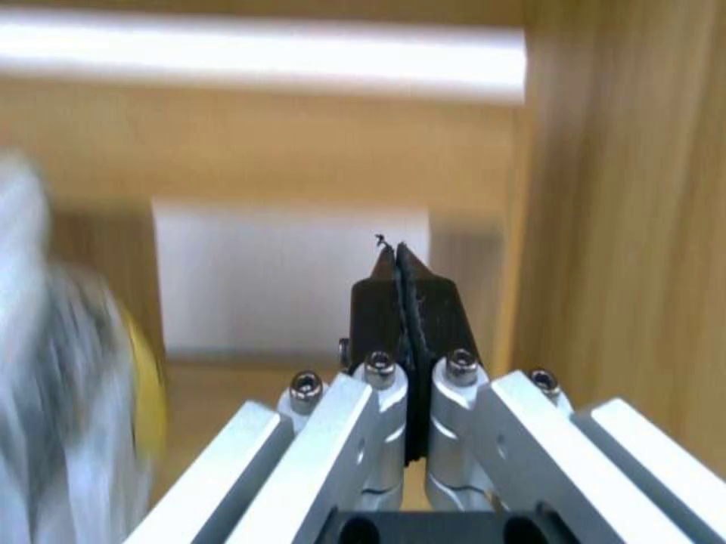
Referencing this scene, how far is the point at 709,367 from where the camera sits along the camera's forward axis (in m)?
0.236

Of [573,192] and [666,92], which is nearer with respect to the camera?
[666,92]

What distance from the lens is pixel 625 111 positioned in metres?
0.313

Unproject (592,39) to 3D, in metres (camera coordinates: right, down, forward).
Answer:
(0.227, -0.174, 0.360)

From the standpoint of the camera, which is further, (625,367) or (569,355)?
(569,355)

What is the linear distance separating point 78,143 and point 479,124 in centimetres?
37.4

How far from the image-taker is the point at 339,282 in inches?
34.28

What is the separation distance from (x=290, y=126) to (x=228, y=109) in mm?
59

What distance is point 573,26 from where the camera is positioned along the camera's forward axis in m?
0.392

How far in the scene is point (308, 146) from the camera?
1.103ft

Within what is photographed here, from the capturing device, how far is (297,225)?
832mm

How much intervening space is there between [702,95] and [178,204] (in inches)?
16.46

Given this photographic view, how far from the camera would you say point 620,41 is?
1.051 ft

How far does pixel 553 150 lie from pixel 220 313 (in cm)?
74.0

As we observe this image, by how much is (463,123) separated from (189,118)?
9.87 inches

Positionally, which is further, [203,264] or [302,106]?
[203,264]

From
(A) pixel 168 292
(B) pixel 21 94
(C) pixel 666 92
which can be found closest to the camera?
(C) pixel 666 92

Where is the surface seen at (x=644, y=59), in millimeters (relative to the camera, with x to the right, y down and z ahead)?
(226, -129, 292)

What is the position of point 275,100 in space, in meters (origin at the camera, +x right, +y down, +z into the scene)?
(-0.081, -0.117, 0.330)

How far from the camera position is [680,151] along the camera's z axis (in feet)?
0.850

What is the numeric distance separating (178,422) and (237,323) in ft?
0.938

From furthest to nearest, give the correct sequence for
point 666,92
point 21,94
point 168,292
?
point 168,292, point 21,94, point 666,92

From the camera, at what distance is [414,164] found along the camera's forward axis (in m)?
0.337
